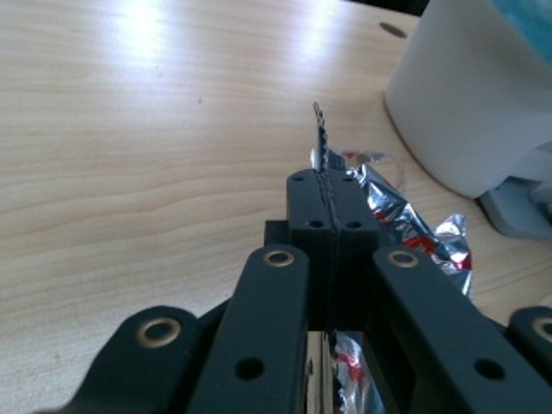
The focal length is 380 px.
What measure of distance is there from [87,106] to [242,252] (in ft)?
0.462

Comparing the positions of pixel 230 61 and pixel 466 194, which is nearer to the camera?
pixel 466 194

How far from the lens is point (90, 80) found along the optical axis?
262 mm

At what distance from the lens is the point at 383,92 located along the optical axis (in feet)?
1.294

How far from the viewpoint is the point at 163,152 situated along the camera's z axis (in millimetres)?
235

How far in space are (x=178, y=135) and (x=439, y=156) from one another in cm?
20.2

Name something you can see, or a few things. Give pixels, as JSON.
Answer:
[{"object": "wrapper", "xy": [411, 225]}]

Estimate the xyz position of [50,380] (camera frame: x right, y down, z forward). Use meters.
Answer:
(-0.082, 0.064, 0.140)

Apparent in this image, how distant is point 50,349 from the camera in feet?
0.483

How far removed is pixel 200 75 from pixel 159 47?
4.6 centimetres

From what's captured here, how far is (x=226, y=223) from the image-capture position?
0.213 metres

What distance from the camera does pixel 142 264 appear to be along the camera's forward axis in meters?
0.182

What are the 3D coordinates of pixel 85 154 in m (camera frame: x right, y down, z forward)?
(-0.107, -0.030, 0.216)

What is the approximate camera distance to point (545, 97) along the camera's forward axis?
0.227m

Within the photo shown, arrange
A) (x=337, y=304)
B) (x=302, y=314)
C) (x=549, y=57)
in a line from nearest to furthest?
(x=302, y=314) → (x=337, y=304) → (x=549, y=57)

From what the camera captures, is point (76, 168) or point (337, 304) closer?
point (337, 304)

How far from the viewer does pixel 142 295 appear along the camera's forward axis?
172 mm
